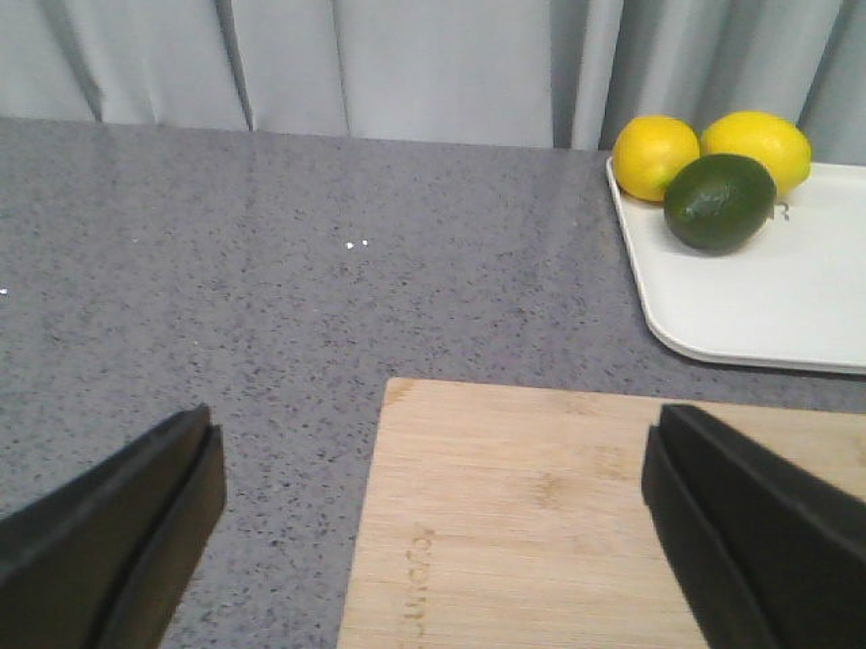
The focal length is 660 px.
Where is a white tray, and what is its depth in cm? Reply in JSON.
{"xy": [780, 303], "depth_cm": 43.5}
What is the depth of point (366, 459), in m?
0.33
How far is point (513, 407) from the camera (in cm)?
33.4
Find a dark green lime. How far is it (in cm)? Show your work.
Pixel: (720, 199)
Edge pixels: (685, 166), (753, 234)
Apparent size = sqrt((753 - 685)**2 + (234 - 166)**2) = 96 px
Actual size ~ 6.5 cm
Depth = focal length * actual size / apparent size = 660 * 6.5 / 96 = 44.7 cm
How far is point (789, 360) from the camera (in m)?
0.37
